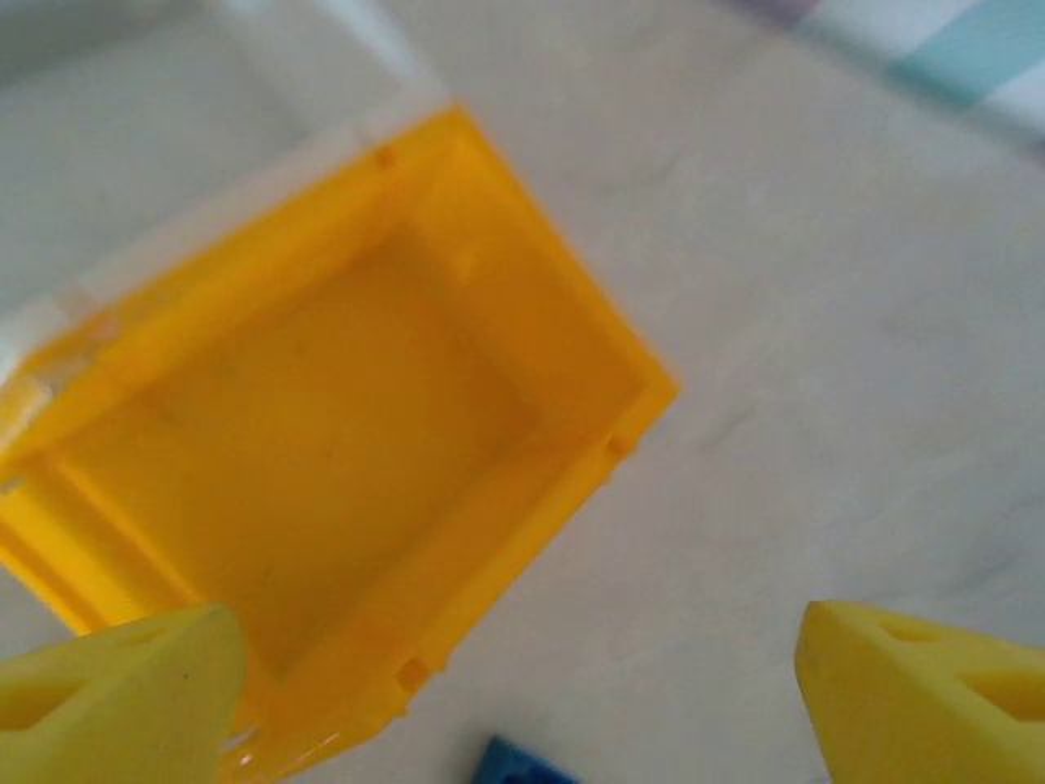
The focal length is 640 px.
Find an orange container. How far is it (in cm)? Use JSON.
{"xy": [327, 441], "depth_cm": 24.0}
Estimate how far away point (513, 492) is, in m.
0.227
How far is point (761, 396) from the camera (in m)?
0.332
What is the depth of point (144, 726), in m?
0.070
